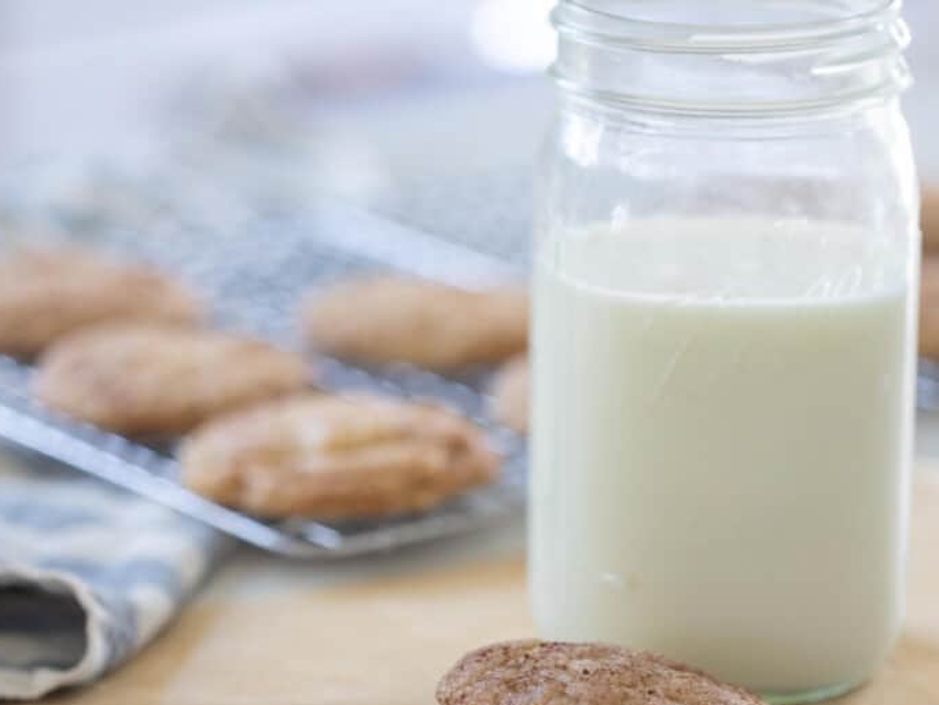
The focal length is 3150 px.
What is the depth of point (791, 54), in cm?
75.8
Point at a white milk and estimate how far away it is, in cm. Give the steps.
Location: (725, 445)
Opposite edges: (700, 221), (750, 686)
Apparent size = √((750 − 700)² + (686 − 221)²) = 468 px
Physical size ≈ 11.5 cm
Depth = focal length × physical size ÷ apparent size = 3150 × 11.5 ÷ 468 = 77.4 cm
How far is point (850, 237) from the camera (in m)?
0.78
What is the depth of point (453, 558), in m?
0.90
